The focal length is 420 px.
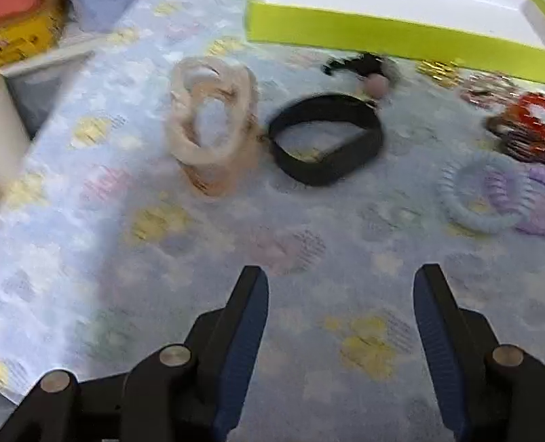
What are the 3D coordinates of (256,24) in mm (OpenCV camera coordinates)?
(-15, -140, 278)

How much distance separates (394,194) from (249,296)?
5.12 inches

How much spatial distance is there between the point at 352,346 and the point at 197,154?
104mm

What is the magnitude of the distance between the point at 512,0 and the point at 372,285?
0.369m

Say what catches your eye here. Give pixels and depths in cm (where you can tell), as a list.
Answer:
- black wristband (328,139)
- empty yellow-green tray (400,38): 26.7 cm

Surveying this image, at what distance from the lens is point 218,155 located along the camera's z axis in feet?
0.594

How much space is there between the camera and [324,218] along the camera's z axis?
0.659 feet

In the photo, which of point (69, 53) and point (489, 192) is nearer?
point (489, 192)

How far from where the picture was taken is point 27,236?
0.625 feet

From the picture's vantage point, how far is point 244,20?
1.012 ft

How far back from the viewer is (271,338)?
0.166 metres

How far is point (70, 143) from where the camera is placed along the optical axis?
0.751 feet

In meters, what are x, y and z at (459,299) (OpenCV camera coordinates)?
(0.083, 0.038, 0.174)

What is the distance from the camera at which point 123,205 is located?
20.4cm

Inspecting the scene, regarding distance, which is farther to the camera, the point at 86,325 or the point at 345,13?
the point at 345,13

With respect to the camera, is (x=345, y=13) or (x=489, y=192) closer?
(x=489, y=192)

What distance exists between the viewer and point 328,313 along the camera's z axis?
173mm

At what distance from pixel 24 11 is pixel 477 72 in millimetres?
843
